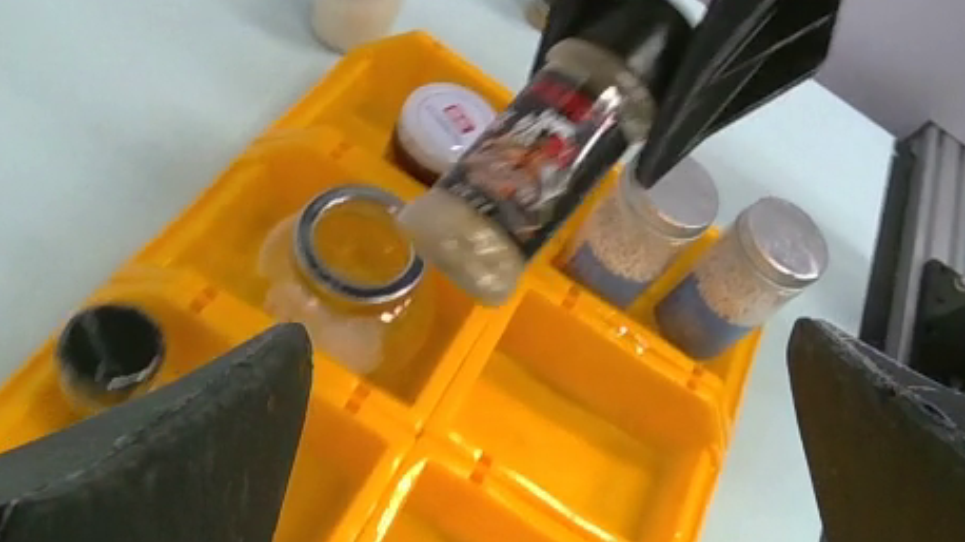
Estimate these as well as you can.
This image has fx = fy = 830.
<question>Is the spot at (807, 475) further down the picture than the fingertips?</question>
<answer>yes</answer>
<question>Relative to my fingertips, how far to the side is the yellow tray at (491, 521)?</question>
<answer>3.1 cm left</answer>
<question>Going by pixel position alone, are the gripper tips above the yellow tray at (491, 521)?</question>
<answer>yes</answer>
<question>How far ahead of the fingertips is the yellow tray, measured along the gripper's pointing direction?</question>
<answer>7.7 cm</answer>
